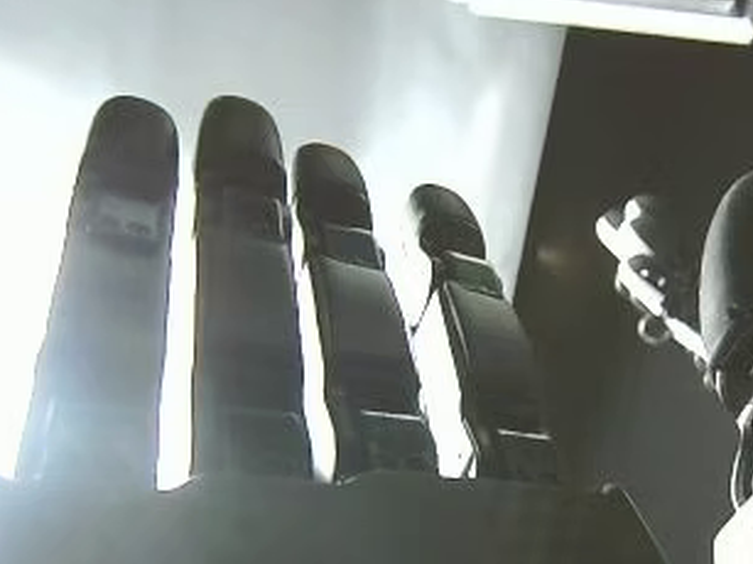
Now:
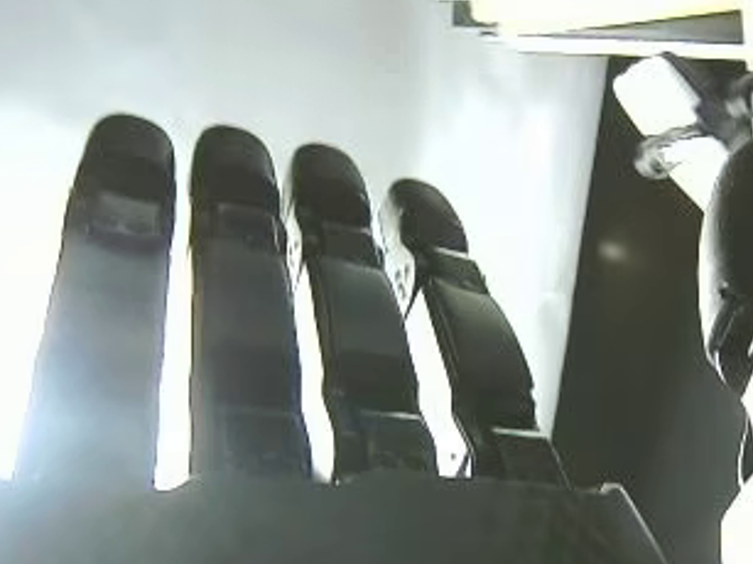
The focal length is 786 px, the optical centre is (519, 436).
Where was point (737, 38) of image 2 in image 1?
[710, 9]
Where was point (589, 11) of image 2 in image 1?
out of view
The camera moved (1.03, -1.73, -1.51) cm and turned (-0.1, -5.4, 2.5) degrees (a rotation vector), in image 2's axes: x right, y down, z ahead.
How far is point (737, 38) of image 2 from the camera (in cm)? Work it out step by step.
Match in image 1: (710, 9)
Lens distortion: too large to triangulate
Depth ≈ 36.5 cm
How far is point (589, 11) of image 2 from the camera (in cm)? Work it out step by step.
Match in image 1: out of view, so can't triangulate
Depth ≈ 37.5 cm
